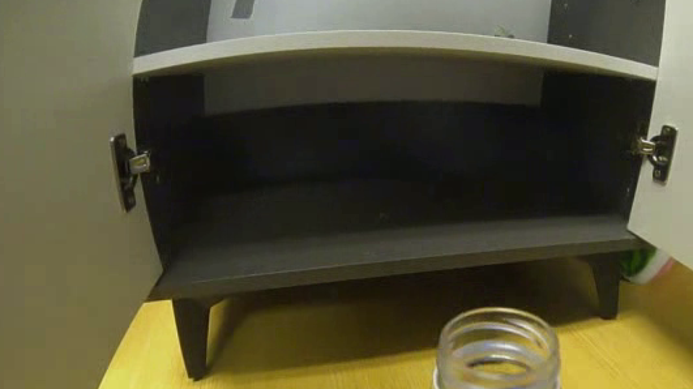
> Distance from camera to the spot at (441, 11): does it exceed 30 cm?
Yes.
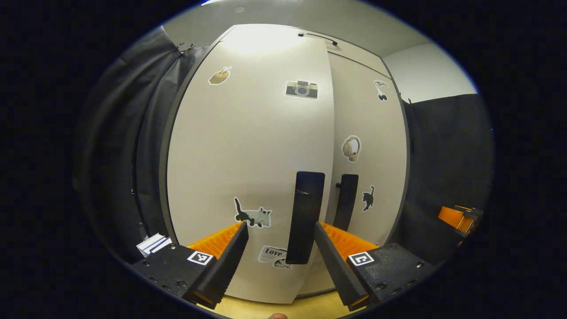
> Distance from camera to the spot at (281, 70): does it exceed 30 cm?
No.
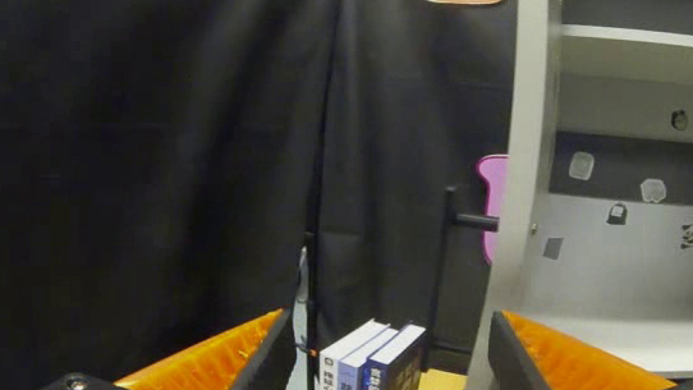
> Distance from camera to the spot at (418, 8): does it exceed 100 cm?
No.
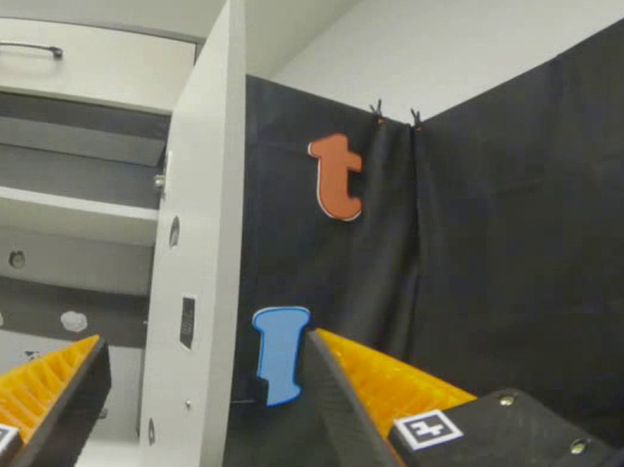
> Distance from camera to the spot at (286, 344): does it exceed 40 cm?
Yes.
